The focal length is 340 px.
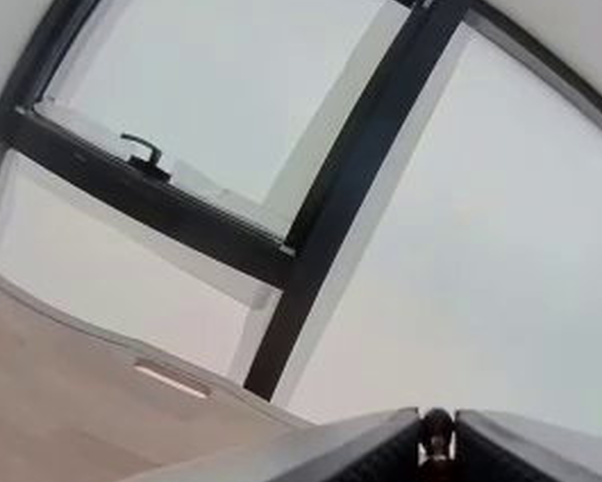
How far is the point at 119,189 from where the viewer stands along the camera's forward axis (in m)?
0.865

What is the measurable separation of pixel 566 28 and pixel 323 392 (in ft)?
4.029

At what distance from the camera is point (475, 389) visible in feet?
2.983

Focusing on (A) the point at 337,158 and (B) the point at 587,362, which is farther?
(B) the point at 587,362

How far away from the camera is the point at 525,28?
2.480ft

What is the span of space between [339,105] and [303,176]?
204 millimetres

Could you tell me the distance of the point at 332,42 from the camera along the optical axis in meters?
0.848

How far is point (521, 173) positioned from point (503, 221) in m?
0.161

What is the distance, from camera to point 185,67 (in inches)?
34.58

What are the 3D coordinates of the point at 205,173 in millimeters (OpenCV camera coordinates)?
(-243, -166, 904)

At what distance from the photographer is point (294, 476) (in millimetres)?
62

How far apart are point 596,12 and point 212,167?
3.417 feet

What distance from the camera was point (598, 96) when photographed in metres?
0.757

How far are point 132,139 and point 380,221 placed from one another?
664mm

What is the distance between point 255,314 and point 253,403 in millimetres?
368

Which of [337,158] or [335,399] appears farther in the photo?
[335,399]

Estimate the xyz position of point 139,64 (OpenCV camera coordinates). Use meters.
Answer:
(-0.447, -0.447, 0.883)

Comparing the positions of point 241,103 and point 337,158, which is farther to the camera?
point 241,103

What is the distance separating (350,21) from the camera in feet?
2.747

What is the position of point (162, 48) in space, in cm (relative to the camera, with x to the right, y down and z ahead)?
(-38.9, -48.8, 87.6)

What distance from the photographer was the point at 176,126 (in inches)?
35.20
